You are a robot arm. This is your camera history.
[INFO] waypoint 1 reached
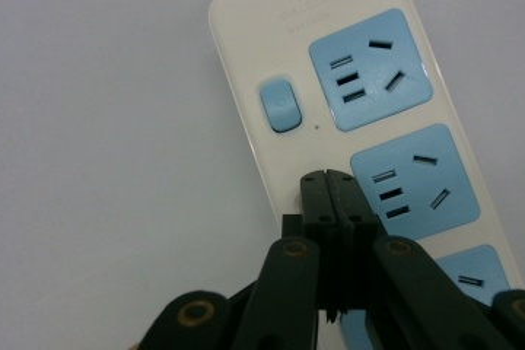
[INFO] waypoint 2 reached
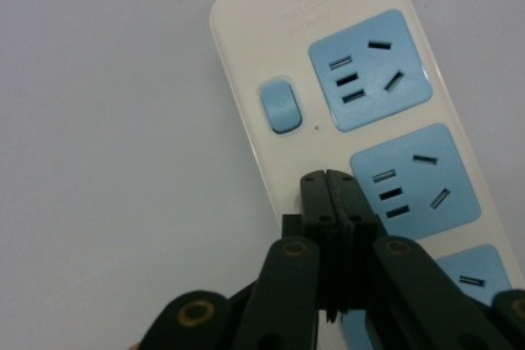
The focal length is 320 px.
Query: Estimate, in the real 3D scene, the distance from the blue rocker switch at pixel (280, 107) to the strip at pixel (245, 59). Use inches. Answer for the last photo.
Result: 1 inch
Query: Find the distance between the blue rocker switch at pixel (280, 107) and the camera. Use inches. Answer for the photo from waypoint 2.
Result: 4 inches
